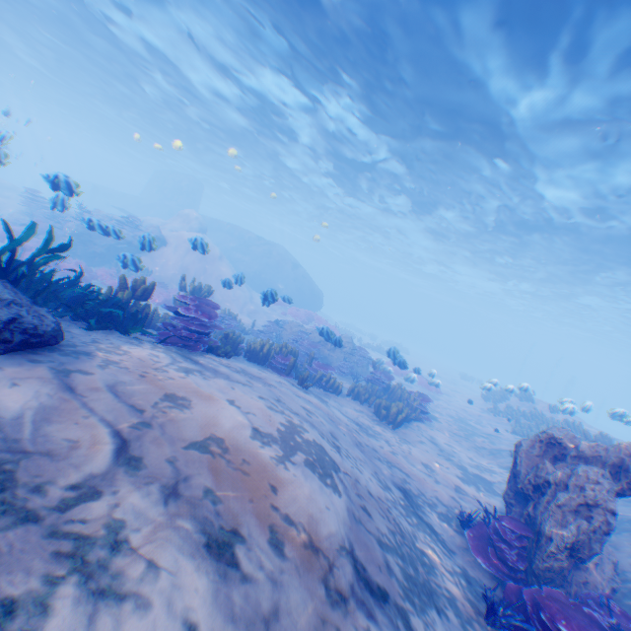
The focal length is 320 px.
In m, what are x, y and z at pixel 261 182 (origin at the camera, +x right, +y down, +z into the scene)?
(-6.29, -15.51, 36.91)

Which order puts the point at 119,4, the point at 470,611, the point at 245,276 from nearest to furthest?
the point at 470,611, the point at 119,4, the point at 245,276

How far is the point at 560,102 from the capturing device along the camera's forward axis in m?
11.1

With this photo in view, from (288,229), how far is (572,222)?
5070 cm

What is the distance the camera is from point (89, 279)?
13.8 metres

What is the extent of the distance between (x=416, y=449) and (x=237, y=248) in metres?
27.4

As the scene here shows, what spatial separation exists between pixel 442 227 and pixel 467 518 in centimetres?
2628

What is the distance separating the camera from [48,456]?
2232mm

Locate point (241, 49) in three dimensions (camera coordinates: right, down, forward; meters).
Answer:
(-3.54, -12.64, 15.01)

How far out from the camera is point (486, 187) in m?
18.6

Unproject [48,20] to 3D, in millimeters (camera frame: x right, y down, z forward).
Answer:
(-16285, -18031, 19266)

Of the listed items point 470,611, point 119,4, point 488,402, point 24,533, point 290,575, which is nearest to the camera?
point 24,533

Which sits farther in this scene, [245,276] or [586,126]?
[245,276]

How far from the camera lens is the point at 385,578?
10.5ft

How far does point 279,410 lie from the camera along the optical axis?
496 centimetres

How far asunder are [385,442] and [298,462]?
6.18m

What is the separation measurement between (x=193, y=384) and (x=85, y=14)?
947 inches

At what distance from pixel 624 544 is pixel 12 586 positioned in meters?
9.60

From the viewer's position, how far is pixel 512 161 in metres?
15.3

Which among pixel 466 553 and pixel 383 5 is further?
pixel 383 5

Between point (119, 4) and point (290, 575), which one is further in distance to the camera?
point (119, 4)

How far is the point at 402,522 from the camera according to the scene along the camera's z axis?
4.99 meters

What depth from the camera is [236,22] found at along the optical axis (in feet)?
43.9
